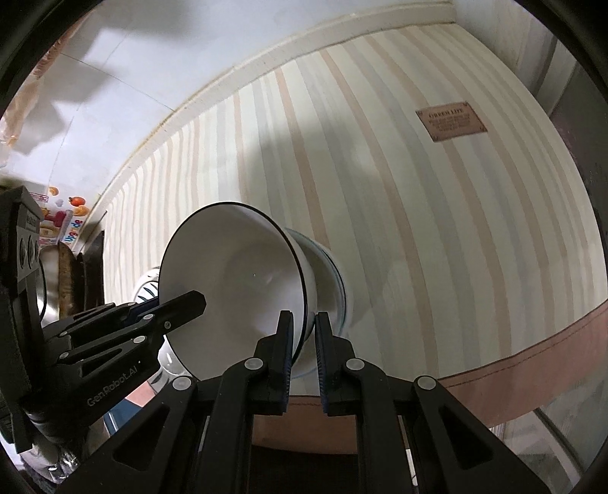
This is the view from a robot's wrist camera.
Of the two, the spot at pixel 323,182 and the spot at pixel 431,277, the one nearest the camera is the spot at pixel 431,277.
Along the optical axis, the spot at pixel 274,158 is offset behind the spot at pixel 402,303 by 7.0cm.
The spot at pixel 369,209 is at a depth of 21.9cm.
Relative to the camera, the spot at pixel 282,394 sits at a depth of 6.6cm.
